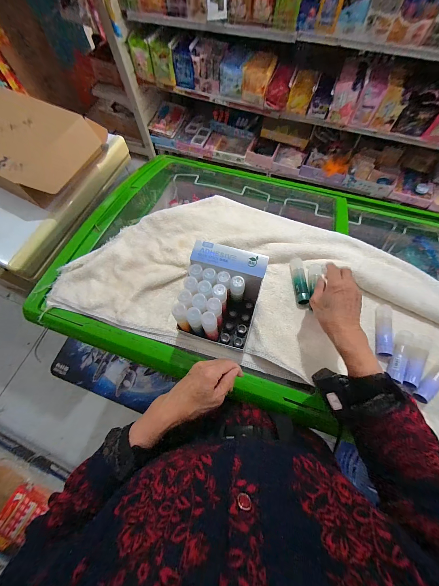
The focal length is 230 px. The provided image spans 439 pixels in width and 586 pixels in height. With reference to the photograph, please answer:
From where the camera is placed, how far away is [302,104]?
4.146ft

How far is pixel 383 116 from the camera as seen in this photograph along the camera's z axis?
1.17 metres

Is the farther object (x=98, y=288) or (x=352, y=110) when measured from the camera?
(x=352, y=110)

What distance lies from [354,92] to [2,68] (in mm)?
2255

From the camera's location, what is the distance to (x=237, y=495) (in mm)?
193

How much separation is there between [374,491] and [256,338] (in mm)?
235

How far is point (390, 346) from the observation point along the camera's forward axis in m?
0.40

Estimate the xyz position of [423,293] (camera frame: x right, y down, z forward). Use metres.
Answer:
(0.400, 0.001, 0.442)

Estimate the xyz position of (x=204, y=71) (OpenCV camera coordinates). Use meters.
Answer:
(-0.086, -1.259, 1.290)

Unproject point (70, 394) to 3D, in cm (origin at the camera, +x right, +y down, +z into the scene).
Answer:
(-82.9, 56.5, 125.9)

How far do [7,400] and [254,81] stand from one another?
222.5 cm

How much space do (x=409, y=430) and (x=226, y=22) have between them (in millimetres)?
1725

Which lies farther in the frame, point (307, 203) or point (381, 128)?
point (381, 128)

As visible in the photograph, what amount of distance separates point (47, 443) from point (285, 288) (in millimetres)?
1412

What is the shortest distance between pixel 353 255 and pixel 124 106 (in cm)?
221.0

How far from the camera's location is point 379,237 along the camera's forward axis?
2.244ft

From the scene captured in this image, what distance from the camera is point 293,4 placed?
3.285ft

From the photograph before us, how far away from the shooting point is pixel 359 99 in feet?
3.75

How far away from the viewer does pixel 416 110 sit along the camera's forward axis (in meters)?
1.15

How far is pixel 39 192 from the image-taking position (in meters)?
0.62

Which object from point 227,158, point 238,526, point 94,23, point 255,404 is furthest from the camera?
point 227,158

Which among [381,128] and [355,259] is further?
[381,128]

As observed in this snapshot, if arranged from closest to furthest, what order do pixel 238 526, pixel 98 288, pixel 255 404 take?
1. pixel 238 526
2. pixel 255 404
3. pixel 98 288
